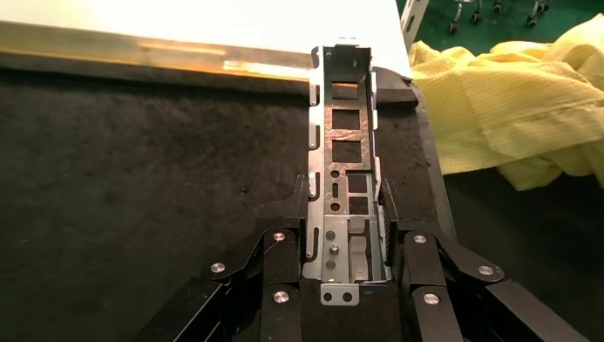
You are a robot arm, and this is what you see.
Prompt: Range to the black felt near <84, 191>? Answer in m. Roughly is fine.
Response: 0.31 metres

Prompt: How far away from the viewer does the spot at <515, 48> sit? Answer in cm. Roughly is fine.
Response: 59 centimetres

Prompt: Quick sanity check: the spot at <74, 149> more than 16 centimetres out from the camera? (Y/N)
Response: Y

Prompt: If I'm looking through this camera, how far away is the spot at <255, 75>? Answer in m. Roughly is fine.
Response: 0.40 metres

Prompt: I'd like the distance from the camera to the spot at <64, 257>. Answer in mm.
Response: 277 millimetres

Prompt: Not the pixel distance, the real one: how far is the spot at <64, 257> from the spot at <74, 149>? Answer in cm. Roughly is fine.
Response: 10 centimetres

